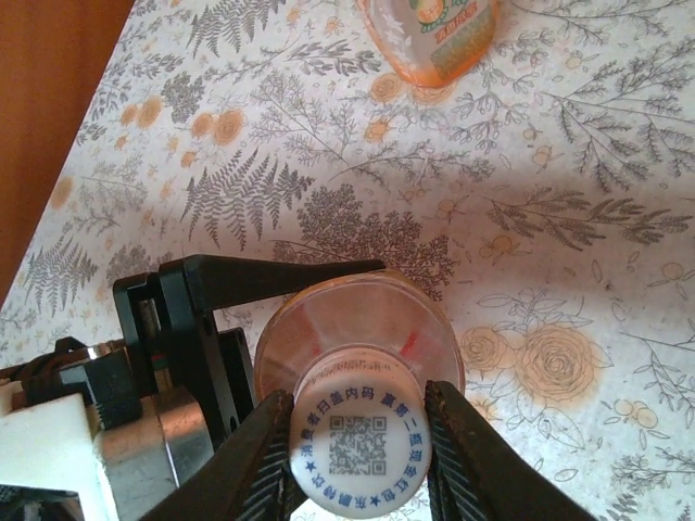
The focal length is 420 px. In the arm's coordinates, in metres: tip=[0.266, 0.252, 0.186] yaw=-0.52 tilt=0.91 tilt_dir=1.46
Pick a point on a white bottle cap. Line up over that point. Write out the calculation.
White bottle cap: pixel (358, 445)
Where the gripper would land: (358, 406)
Offset right in the picture ~ 0.004 m
Offset up in the picture ~ -0.008 m
Picture right, in the arm's axes = (cos(yaw), sin(yaw)) = (cos(-0.52), sin(-0.52)) = (0.868, -0.497)
Picture up, in the arm's axes = (-sin(yaw), cos(yaw)) = (0.497, 0.868)
Move = offset right * picture right + offset up * picture up = 0.004 * (0.868, -0.497) + (-0.008) * (0.497, 0.868) = (-0.001, -0.009) m
New position = tip + move = (0.266, 0.252) + (-0.001, -0.009) = (0.265, 0.243) m
Distance to move = sqrt((-0.001)**2 + (-0.009)**2) = 0.009 m
Lined up before the move (within 0.02 m)? 0.009 < 0.02, so yes
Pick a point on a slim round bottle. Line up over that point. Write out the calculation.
Slim round bottle: pixel (358, 327)
Where the gripper would land: (358, 406)
Offset right in the picture ~ -0.012 m
Offset up in the picture ~ 0.022 m
Picture right, in the arm's axes = (cos(yaw), sin(yaw)) = (cos(-0.52), sin(-0.52)) = (0.868, -0.497)
Picture up, in the arm's axes = (-sin(yaw), cos(yaw)) = (0.497, 0.868)
Move = offset right * picture right + offset up * picture up = -0.012 * (0.868, -0.497) + 0.022 * (0.497, 0.868) = (0.001, 0.025) m
New position = tip + move = (0.266, 0.252) + (0.001, 0.025) = (0.267, 0.277) m
Distance to move = sqrt(0.001**2 + 0.025**2) = 0.025 m
Lined up before the move (within 0.02 m)? 0.025 >= 0.02, so no
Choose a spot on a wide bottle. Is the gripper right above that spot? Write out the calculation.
Wide bottle: pixel (429, 33)
Where the gripper would land: (358, 406)
Offset right in the picture ~ -0.001 m
Offset up in the picture ~ 0.217 m
Picture right, in the arm's axes = (cos(yaw), sin(yaw)) = (cos(-0.52), sin(-0.52)) = (0.868, -0.497)
Picture up, in the arm's axes = (-sin(yaw), cos(yaw)) = (0.497, 0.868)
Move = offset right * picture right + offset up * picture up = -0.001 * (0.868, -0.497) + 0.217 * (0.497, 0.868) = (0.107, 0.189) m
New position = tip + move = (0.266, 0.252) + (0.107, 0.189) = (0.373, 0.441) m
Distance to move = sqrt(0.107**2 + 0.189**2) = 0.217 m
Lined up (within 0.02 m)? 0.217 >= 0.02, so no
